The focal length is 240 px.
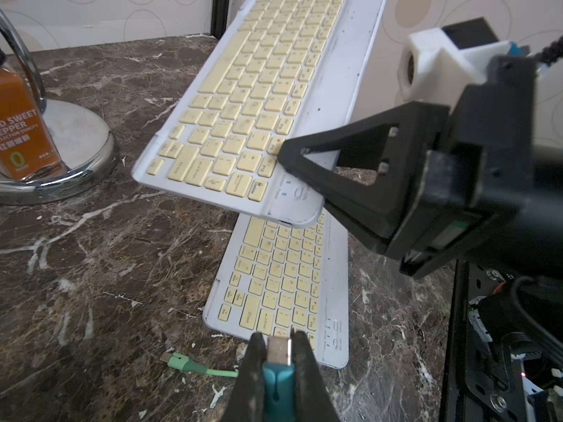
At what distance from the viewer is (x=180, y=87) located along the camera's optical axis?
1.390 feet

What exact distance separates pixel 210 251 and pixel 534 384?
0.406m

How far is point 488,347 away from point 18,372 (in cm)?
45.2

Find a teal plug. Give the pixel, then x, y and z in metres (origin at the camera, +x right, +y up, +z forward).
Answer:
[279, 379], at (-0.001, -0.047, 0.071)

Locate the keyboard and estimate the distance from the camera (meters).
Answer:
(255, 98), 0.183 meters

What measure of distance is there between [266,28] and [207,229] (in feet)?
0.661

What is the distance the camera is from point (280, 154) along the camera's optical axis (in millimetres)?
149

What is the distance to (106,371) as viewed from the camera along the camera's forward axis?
178 mm

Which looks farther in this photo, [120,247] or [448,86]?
[120,247]

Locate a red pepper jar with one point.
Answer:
[4, 120]

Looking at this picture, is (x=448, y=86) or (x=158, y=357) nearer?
(x=448, y=86)

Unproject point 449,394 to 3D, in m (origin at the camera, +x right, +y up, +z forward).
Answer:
(0.176, -0.180, 0.252)

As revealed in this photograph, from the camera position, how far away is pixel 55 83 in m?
0.336

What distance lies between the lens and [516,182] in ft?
0.240

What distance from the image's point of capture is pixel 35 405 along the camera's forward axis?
6.17 inches

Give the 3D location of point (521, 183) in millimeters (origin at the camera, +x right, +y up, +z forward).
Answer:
(72, 8, 73)

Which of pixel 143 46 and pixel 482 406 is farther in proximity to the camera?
pixel 143 46

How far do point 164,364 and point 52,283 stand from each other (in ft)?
0.385

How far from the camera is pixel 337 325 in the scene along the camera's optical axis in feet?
0.826

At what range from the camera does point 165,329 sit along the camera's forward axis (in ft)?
0.672
